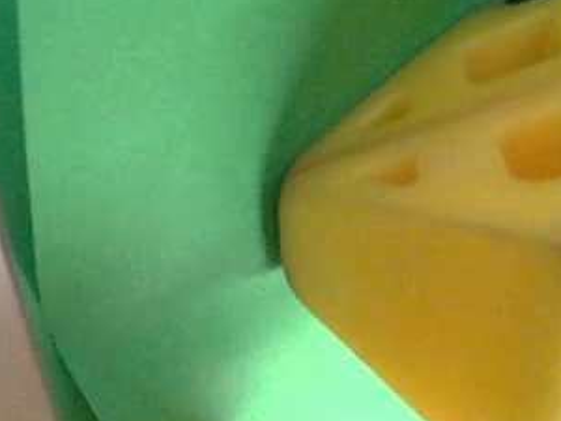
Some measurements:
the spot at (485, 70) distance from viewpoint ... 9 cm
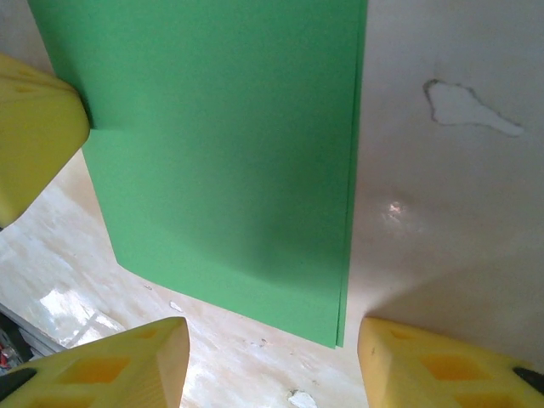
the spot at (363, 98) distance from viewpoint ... 6 cm
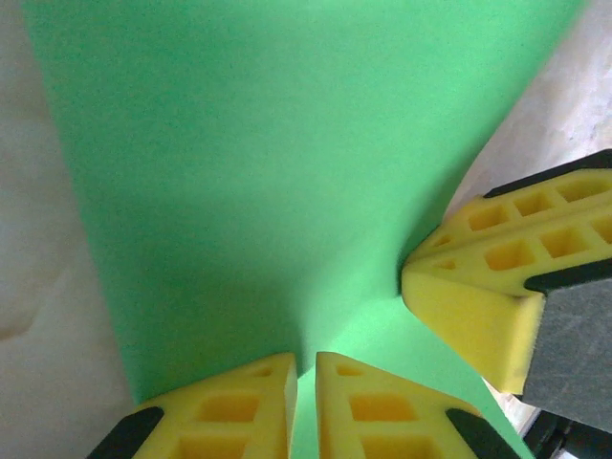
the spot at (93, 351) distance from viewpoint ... 6 cm
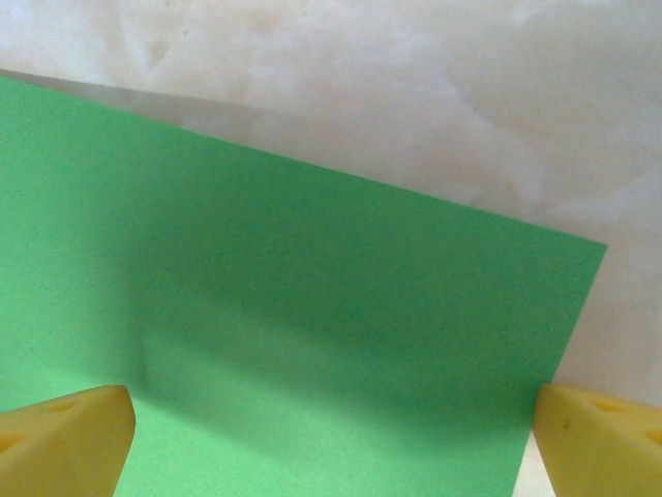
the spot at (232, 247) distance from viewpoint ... 9 cm
